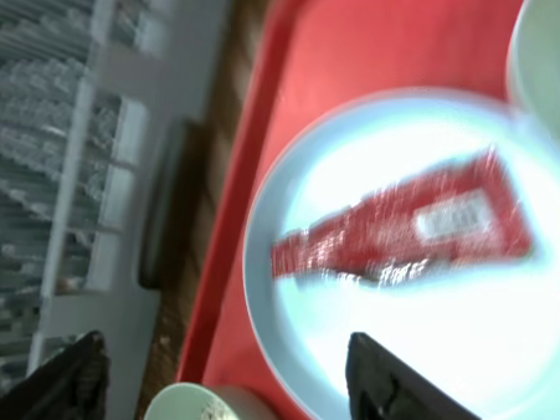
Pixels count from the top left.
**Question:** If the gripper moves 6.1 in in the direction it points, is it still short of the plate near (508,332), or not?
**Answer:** No.

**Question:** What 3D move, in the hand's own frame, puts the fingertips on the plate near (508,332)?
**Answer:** 5.1 in to the right; 2.3 in down; 2.8 in forward.

